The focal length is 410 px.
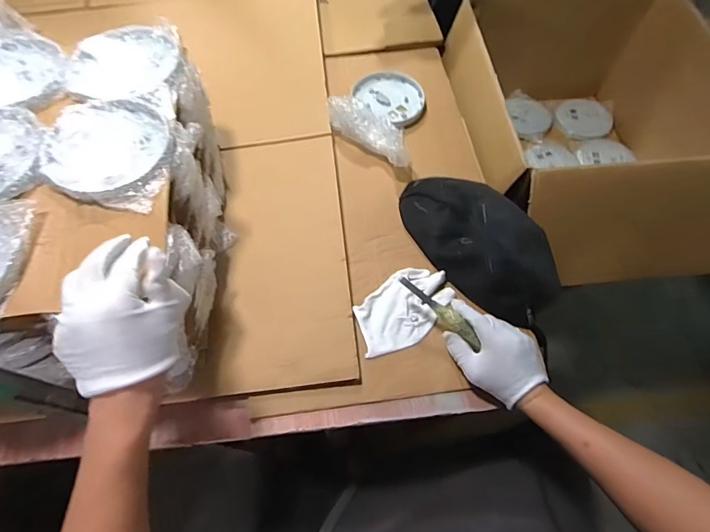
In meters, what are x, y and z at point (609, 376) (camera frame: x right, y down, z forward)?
(0.748, 0.326, 1.194)

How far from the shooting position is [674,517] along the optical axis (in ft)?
1.199

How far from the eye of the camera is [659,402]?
1.146 metres

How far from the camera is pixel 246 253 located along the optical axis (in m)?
0.616

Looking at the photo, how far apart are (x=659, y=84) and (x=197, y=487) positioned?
57.10 inches

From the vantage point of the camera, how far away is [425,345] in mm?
570

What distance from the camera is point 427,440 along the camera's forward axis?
64.4cm

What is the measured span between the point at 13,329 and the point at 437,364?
0.480m

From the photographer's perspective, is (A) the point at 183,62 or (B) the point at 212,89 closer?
(A) the point at 183,62

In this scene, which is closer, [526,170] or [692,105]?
[526,170]

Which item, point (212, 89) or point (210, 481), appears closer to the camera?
point (212, 89)

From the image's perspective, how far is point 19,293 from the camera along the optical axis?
1.312 feet

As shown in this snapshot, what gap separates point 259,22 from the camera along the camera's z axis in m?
0.822

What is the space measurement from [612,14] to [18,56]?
1.125 meters

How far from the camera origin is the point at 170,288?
359mm

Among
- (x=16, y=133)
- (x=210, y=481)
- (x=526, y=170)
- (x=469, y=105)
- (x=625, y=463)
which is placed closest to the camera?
(x=625, y=463)

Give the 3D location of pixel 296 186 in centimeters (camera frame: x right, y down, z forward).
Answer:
(-9.5, -13.0, 66.3)

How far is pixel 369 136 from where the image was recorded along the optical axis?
688 mm

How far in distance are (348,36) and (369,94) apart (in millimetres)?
185

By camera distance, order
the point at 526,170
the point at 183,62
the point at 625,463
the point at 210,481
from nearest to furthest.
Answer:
the point at 625,463
the point at 183,62
the point at 526,170
the point at 210,481

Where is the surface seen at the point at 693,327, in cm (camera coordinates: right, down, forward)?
(93.9, 17.2, 112.9)

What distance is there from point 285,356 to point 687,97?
91.7 centimetres

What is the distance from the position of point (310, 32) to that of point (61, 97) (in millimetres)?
485
